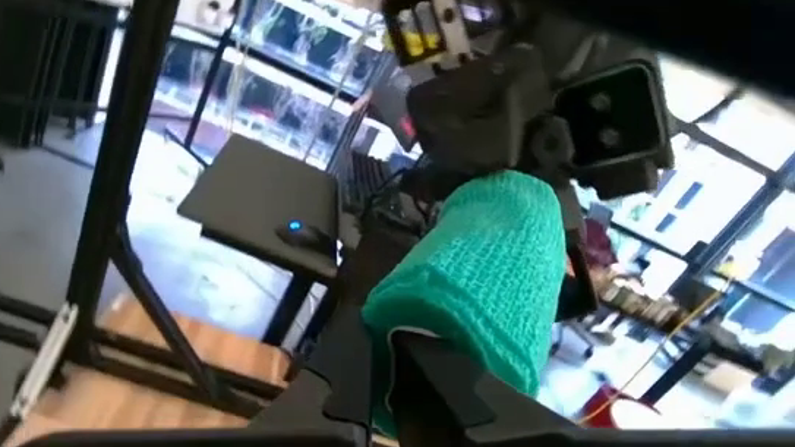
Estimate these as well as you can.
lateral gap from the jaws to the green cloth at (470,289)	16 mm right
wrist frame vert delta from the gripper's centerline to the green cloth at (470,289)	14 mm up
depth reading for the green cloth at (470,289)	95 mm
